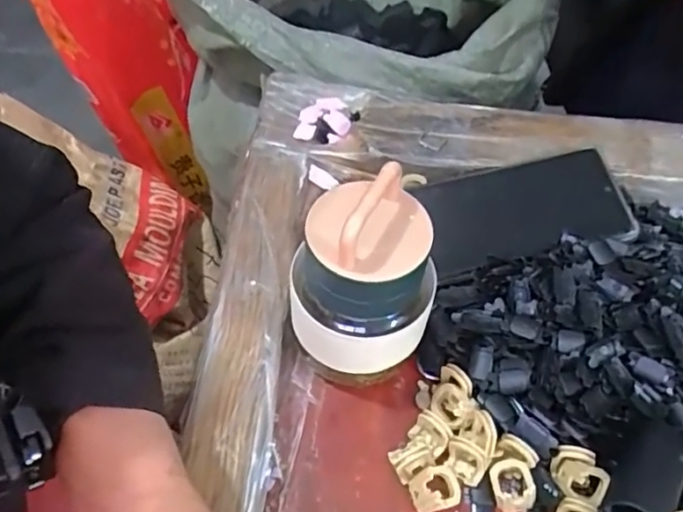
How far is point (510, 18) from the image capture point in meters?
0.523

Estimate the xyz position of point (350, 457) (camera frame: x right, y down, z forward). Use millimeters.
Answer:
(5, 112, 316)

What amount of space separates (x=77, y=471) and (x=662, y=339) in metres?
0.310

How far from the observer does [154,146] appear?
92.7 centimetres

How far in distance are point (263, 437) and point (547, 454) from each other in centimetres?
15.2

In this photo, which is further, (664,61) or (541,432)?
(664,61)

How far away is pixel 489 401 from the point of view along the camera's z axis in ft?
1.044

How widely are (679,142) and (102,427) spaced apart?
42.8 cm

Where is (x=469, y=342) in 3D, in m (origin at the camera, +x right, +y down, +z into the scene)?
(0.076, 0.051, 0.336)

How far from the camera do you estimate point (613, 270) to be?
349 mm

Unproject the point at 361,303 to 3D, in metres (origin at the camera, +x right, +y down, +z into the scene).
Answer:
(0.009, 0.022, 0.272)

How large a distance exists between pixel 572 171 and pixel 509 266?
0.095 meters

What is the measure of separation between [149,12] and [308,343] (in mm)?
668

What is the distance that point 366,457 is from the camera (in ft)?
1.033

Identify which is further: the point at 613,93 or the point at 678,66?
the point at 613,93

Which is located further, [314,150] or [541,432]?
[314,150]

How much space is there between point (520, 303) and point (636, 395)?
0.080m

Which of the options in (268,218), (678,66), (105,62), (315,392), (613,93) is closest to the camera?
(315,392)

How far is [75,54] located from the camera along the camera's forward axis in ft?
2.505

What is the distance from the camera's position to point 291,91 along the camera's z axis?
47.0cm

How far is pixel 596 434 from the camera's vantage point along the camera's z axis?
0.997ft

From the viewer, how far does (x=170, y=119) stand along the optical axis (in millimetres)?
888

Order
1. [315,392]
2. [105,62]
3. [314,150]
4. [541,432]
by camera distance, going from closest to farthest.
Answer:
[541,432]
[315,392]
[314,150]
[105,62]
